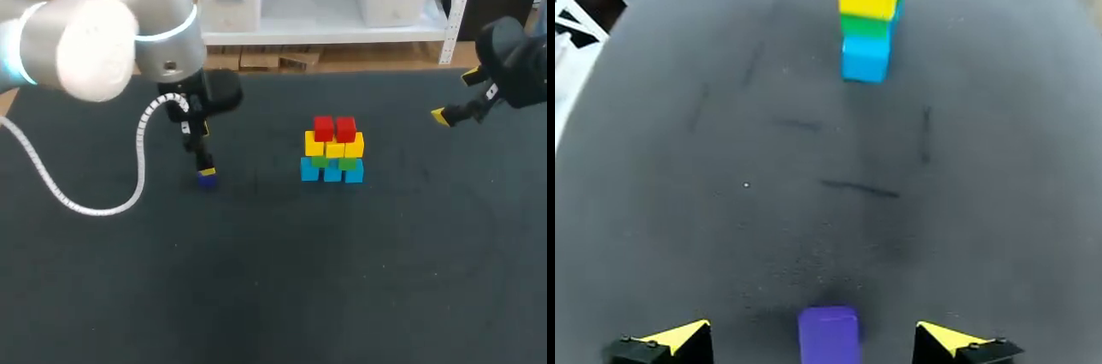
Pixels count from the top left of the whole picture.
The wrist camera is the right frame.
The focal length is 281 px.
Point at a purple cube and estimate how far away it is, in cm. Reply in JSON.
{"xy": [829, 339], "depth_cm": 13.2}
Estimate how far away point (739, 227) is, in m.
0.173
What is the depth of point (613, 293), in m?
0.174
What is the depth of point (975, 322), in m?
0.154
